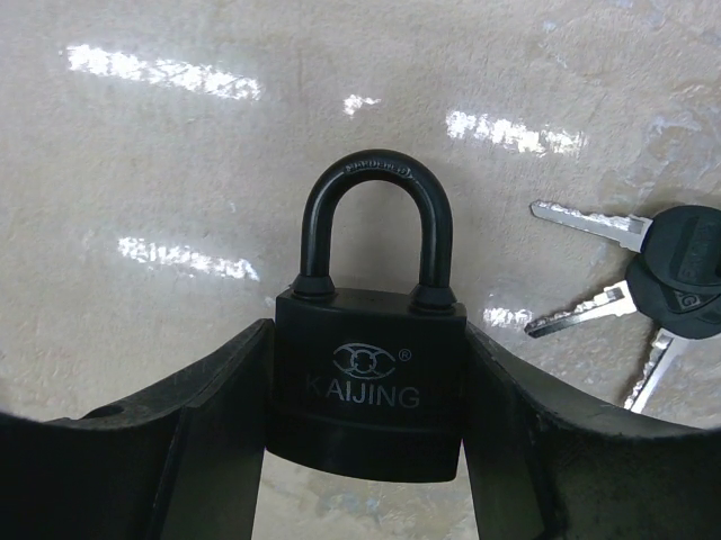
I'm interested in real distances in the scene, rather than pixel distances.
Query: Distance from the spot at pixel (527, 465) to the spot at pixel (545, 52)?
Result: approximately 117 mm
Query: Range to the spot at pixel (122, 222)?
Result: approximately 156 mm
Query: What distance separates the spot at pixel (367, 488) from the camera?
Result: approximately 186 mm
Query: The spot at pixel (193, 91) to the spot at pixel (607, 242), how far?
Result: approximately 145 mm
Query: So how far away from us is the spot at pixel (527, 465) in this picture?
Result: approximately 80 mm
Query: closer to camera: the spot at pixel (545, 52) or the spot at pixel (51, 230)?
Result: the spot at pixel (545, 52)
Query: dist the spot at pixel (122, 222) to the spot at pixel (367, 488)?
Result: approximately 142 mm
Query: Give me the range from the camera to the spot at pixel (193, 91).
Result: approximately 141 mm
